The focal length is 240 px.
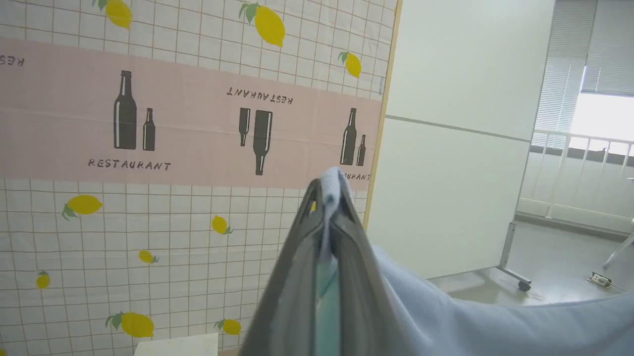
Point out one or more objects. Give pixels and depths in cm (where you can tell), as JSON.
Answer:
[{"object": "lemon-and-bottle patterned partition", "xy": [149, 148], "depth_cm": 60.2}, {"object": "white rolling panel", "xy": [446, 198], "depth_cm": 120.5}, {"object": "garment", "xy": [470, 316]}]

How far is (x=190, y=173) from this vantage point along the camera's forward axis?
2.111 ft

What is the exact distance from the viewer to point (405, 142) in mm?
1074

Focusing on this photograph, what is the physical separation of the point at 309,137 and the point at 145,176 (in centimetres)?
45.3

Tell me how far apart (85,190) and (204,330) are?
0.53m

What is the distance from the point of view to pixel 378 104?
80.5 centimetres

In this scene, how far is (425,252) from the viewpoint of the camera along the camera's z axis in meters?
1.23

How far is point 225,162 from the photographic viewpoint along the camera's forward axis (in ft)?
2.20

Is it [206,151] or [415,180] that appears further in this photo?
[415,180]

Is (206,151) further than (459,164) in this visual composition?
No

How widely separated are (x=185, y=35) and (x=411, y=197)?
1.06 meters

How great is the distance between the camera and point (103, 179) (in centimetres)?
58.1

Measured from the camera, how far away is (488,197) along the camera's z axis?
51.33 inches

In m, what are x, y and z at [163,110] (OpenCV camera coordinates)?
(-0.381, -0.148, 0.599)

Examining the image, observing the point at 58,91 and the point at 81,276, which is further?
the point at 81,276

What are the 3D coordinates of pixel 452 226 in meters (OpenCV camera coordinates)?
(0.723, 0.307, 1.255)

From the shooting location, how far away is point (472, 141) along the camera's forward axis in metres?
1.20

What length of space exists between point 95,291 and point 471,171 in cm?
156.2
